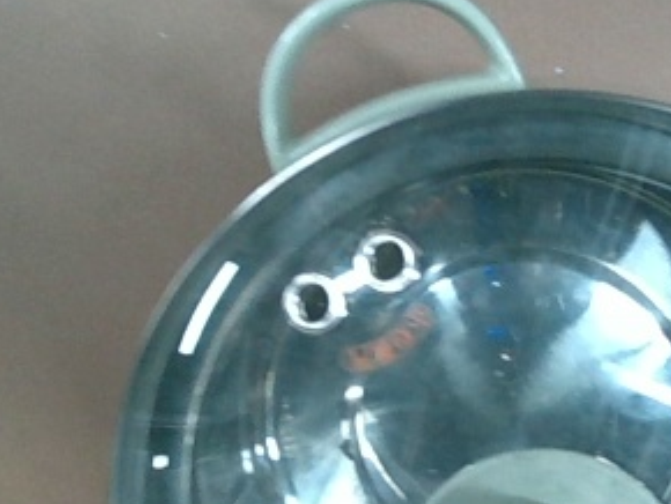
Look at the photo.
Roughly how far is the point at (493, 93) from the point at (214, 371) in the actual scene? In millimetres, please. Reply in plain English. That's roughly 110 mm.
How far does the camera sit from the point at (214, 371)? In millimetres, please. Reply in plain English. Estimated at 259 mm.
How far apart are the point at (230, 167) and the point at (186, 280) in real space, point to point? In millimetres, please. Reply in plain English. The distance is about 140 mm.
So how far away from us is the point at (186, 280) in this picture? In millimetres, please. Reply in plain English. The camera is 240 mm from the point at (186, 280).
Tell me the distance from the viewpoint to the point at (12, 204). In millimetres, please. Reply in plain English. Looks like 391 mm.
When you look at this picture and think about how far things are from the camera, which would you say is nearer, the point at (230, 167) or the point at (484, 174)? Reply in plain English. The point at (484, 174), it seems.
